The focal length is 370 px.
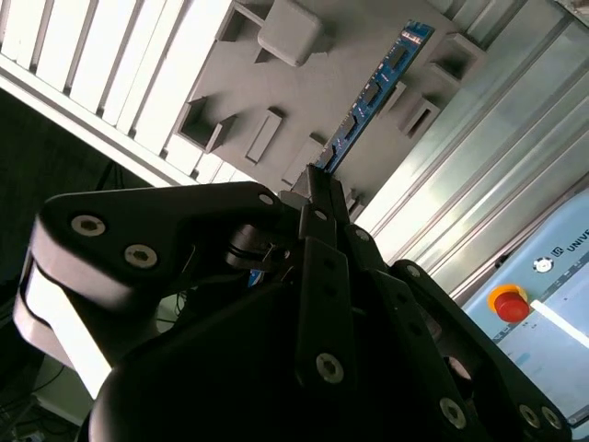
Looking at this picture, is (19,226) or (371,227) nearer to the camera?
(371,227)

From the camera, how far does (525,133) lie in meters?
0.33

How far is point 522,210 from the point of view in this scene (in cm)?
36.0

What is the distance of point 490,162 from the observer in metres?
0.35

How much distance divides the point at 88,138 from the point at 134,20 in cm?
13.9

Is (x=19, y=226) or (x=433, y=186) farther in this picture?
(x=19, y=226)

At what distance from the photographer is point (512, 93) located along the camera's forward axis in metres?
0.32

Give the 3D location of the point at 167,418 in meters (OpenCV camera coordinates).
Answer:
(-0.018, 0.029, 0.052)

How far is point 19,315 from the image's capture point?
3.46 inches

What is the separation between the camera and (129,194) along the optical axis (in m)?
0.09

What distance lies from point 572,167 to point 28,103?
0.56 meters

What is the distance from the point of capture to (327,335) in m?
0.07

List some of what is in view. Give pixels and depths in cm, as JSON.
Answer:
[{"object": "grey plastic tray", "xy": [313, 83], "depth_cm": 33.4}, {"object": "red button", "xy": [508, 302], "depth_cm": 34.8}]

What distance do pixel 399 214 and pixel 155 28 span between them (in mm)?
301

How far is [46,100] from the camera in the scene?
1.280 ft

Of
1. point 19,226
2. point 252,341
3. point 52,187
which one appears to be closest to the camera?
point 252,341

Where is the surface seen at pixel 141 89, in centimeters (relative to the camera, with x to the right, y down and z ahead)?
(-15.5, -13.1, 36.8)

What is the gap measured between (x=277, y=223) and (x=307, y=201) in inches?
0.99
